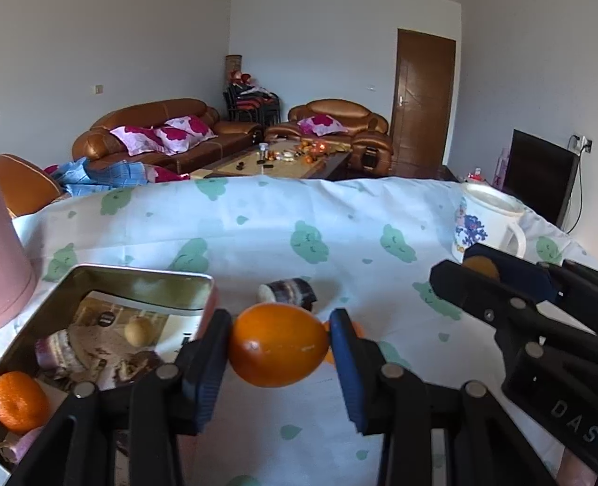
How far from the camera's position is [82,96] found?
1812 millimetres

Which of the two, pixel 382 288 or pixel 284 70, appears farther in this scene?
pixel 284 70

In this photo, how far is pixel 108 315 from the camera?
0.222 meters

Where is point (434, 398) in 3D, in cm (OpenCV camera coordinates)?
(4.1, 4.6, 7.0)

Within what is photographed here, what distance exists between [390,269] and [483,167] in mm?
3236

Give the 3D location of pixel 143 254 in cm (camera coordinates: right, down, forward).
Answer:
(-18.4, 1.4, 30.7)

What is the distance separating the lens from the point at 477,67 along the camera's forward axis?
2.571 metres

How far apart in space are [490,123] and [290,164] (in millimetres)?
2433

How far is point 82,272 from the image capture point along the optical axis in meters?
0.217

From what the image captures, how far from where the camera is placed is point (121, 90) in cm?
222.7

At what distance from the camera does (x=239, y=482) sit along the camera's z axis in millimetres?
123

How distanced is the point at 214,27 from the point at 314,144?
305.6cm

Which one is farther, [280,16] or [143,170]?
[280,16]

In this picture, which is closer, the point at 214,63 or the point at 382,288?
the point at 382,288

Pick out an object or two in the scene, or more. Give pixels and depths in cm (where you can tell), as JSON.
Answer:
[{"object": "orange", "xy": [277, 346], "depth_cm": 10.0}, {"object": "open metal tin", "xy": [54, 299], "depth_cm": 18.0}, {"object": "small dark-wrapped roll", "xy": [289, 292], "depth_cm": 23.4}, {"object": "small tangerine", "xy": [19, 401]}, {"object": "white cloth", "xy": [270, 223], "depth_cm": 36.3}]

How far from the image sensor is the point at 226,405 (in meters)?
0.172

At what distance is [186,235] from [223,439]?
24.6cm

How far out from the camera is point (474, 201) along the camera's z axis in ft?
1.009
